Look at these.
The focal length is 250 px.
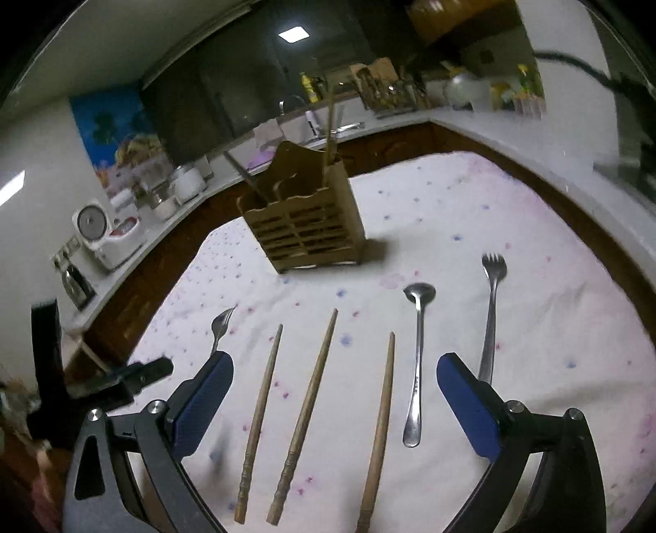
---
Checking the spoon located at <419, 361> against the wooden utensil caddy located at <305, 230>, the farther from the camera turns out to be the wooden utensil caddy.
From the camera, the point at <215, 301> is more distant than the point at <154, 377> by 24 cm.
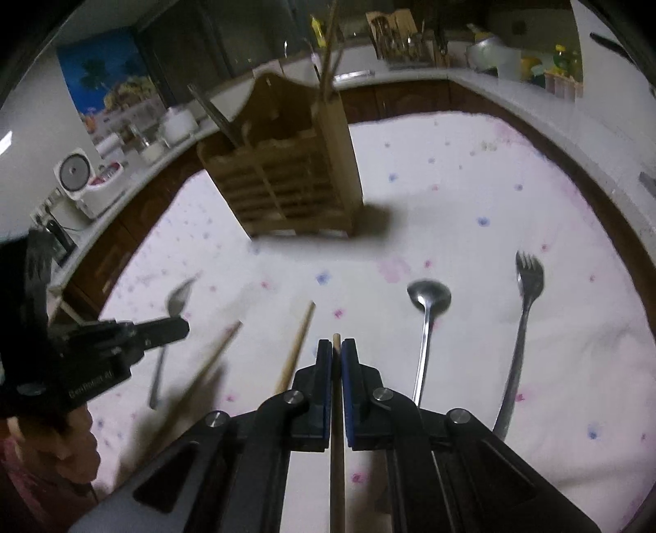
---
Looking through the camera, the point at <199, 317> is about 24 cm away.
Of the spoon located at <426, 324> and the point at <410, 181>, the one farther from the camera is the point at <410, 181>.
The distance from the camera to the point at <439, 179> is 29 cm.
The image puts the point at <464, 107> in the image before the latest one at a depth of 92 cm.
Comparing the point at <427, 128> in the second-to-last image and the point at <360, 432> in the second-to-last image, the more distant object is the point at <427, 128> in the second-to-last image.
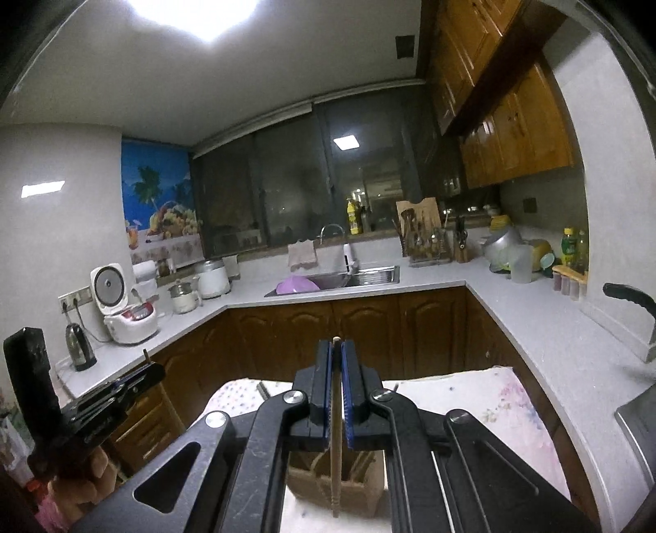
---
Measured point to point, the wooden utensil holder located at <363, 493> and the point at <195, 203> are 260 cm apart.
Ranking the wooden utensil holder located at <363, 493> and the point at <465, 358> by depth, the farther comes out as the point at <465, 358>.
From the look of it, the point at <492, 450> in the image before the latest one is 5 cm from the camera.
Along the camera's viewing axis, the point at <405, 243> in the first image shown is 34 cm out.
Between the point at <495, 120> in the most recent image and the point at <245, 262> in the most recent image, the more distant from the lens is the point at <245, 262> in the most recent image.
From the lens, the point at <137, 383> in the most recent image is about 16 cm away.
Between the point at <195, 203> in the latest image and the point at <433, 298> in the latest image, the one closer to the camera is the point at <433, 298> in the latest image.
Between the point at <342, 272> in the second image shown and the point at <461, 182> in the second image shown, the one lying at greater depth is the point at <461, 182> in the second image shown.
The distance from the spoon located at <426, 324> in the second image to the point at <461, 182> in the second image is 21 cm.
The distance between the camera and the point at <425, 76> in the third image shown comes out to 133 cm.
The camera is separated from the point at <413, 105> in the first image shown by 130 cm.
